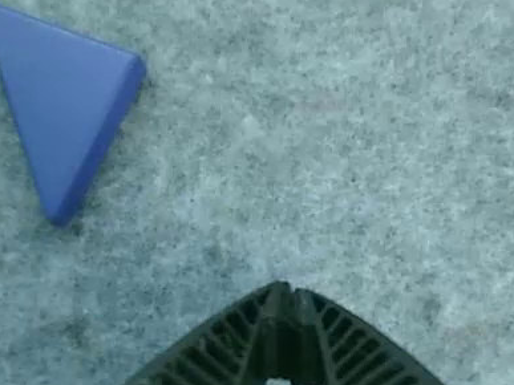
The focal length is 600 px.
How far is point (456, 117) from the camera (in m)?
0.154
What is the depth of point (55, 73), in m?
0.150
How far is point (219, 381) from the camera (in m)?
0.098
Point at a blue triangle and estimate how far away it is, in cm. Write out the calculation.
Pixel: (69, 84)
Edge pixels: (13, 114), (144, 71)
Size in the image = sqrt((144 - 13)^2 + (114 - 71)^2) = 138 px
Real size: about 3.3 cm
Distance = focal length * real size / size in the image = 600 * 3.3 / 138 = 14.3 cm
